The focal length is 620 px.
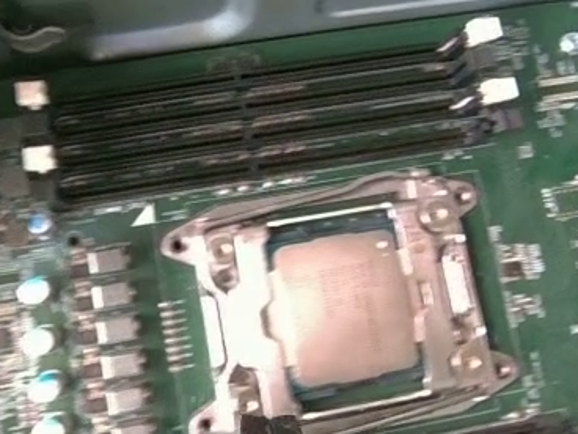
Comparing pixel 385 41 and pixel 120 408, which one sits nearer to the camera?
pixel 120 408

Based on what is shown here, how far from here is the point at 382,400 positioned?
19.2 centimetres

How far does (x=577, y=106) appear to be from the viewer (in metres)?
0.220

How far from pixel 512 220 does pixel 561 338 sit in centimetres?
4.0

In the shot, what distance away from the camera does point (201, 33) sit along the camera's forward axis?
20.2 cm

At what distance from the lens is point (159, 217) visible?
0.195 metres

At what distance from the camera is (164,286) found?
0.192 metres

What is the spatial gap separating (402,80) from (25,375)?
152 millimetres

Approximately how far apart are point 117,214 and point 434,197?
101mm

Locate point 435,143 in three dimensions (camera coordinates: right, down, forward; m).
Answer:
(0.047, -0.024, 0.206)

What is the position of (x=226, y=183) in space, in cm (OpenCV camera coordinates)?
(-2.0, -1.1, 19.7)

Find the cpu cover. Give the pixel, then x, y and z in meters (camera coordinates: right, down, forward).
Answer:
(453, 291), at (0.050, 0.023, 0.198)

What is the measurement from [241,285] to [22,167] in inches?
3.06

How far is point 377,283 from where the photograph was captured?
19.3 cm

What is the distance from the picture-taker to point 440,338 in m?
0.195

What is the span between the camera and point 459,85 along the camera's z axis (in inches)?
8.17

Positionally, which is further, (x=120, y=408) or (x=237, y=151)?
(x=237, y=151)
